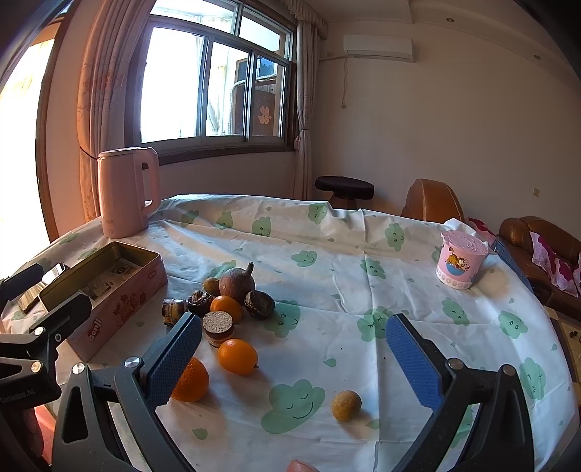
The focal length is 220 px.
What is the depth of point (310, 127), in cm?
224.6
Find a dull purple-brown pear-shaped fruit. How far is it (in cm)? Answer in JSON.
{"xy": [238, 281], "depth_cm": 26.6}
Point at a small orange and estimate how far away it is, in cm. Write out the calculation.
Position in the image: (227, 308)
Endpoints: (212, 300), (243, 314)
Size in pixels = sqrt((243 - 212)^2 + (314 - 300)^2) = 34 px
Physical size ≈ 4.0 cm
Depth = focal length * physical size / size in pixels = 220 * 4.0 / 34 = 25.9 cm
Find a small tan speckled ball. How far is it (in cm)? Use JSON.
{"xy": [346, 405], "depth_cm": 14.7}
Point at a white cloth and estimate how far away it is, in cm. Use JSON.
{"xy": [327, 254], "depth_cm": 42.1}
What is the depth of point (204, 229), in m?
0.46
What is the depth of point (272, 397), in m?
0.17
